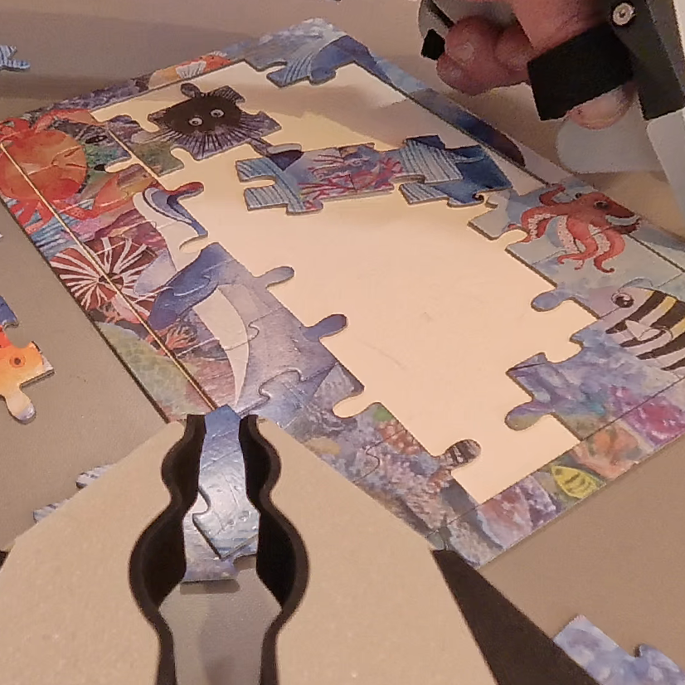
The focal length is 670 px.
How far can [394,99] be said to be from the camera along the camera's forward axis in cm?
37.6

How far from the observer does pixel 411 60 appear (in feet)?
1.329

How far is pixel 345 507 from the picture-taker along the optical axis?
102 mm

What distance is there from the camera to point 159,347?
0.790ft

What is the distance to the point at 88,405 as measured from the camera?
21.7 cm

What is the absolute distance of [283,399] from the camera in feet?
0.747
